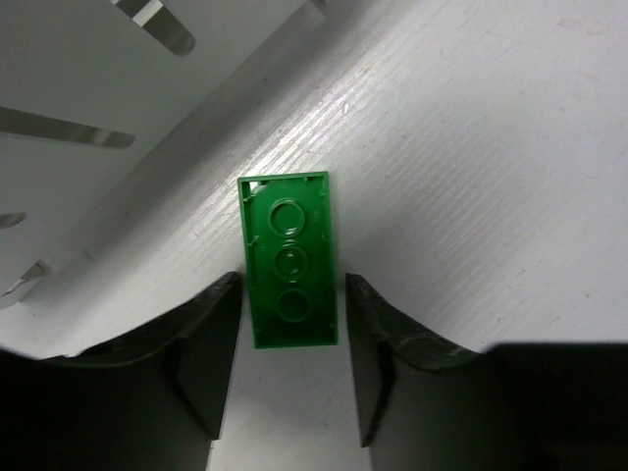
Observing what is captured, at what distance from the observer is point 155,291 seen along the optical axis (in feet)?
0.511

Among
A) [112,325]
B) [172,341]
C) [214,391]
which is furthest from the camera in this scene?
[112,325]

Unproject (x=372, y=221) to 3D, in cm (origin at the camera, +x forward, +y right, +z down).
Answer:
(14.7, 2.5, -0.7)

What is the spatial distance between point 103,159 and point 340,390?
0.403 feet

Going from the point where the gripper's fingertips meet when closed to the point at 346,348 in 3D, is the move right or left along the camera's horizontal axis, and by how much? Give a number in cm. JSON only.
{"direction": "right", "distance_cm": 2.2}

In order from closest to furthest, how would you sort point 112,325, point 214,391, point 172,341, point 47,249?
point 172,341 < point 214,391 < point 47,249 < point 112,325

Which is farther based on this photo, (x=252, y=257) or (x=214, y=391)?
(x=252, y=257)

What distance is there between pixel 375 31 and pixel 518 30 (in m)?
0.050

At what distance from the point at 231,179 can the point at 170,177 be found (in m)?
0.024

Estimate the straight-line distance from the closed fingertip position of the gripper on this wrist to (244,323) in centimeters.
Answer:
2.7

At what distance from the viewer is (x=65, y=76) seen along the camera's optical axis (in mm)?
69

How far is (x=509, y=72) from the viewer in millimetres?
136

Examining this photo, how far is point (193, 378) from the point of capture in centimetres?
8.9

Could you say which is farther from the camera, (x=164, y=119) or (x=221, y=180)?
(x=221, y=180)

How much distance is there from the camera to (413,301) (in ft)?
0.499

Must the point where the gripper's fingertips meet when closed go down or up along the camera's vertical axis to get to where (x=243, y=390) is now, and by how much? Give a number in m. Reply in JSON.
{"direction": "down", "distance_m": 0.047}

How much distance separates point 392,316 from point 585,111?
4.32 inches

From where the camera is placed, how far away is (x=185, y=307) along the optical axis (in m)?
0.105

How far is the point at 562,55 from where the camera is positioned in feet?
0.442

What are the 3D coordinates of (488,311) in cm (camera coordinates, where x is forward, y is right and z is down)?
(15.1, 7.2, 2.9)

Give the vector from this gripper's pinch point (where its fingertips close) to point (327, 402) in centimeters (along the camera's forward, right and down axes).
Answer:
(1.2, 1.4, 5.2)

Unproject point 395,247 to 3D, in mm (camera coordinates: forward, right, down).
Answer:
(149, 34, 3)

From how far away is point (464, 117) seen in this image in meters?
0.140

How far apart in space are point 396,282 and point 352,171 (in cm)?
4.6

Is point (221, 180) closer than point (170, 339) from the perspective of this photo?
No

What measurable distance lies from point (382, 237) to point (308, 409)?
79mm

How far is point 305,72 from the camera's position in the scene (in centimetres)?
13.9
